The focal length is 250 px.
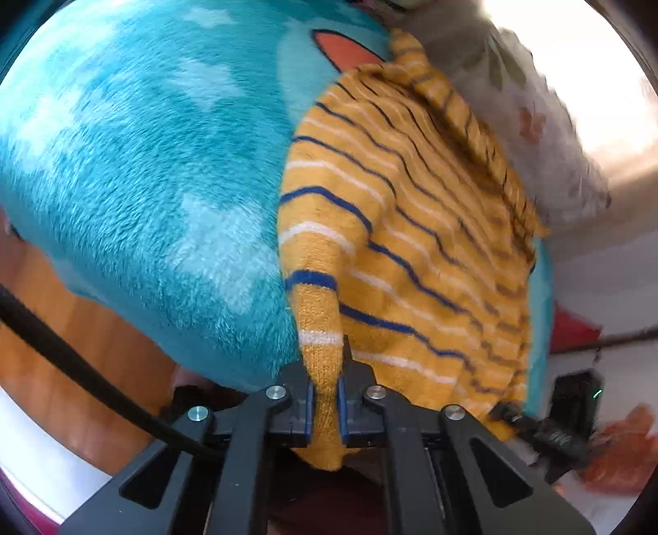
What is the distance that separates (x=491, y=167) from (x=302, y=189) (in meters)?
0.303

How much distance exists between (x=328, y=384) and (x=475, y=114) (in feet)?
1.825

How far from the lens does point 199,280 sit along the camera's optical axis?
9.4 centimetres

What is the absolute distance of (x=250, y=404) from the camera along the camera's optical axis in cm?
7.1

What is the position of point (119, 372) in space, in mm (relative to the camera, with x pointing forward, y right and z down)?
(582, -681, 318)

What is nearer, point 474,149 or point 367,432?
point 367,432

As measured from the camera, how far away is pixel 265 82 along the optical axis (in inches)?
5.49

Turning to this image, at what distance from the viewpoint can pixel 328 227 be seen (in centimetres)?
11.4

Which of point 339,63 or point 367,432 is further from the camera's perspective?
point 339,63

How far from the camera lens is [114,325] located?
603mm

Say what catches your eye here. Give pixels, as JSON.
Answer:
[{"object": "turquoise plush blanket", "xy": [136, 173]}, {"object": "yellow striped sweater", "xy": [415, 231]}]

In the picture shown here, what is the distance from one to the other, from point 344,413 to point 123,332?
0.874 m

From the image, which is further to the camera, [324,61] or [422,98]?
[422,98]

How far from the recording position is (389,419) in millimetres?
61

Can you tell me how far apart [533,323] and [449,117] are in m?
0.374

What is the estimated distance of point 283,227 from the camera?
10.8 centimetres

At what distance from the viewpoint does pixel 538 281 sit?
394 mm

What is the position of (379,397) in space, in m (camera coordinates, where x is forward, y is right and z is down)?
(0.071, 0.017, 0.038)
